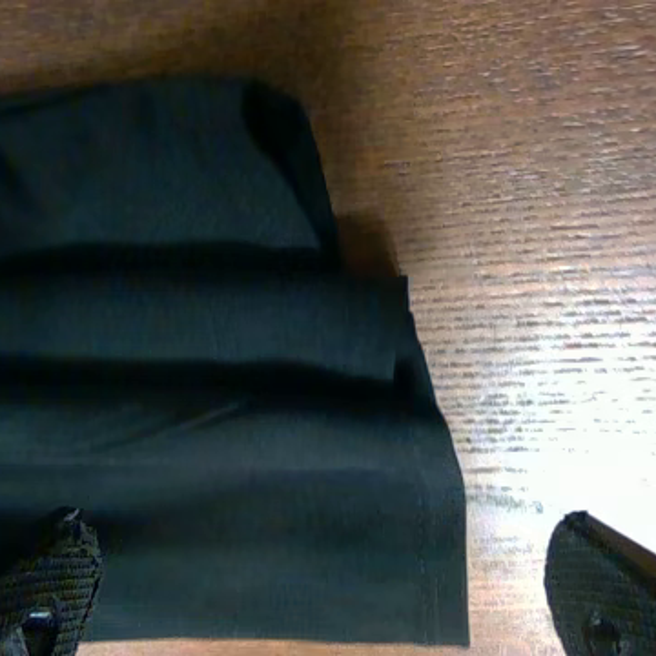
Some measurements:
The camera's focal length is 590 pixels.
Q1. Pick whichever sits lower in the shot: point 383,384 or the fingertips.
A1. the fingertips

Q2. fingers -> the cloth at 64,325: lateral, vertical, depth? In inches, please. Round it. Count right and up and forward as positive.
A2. [-2, 1, 2]

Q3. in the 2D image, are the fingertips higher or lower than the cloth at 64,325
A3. lower

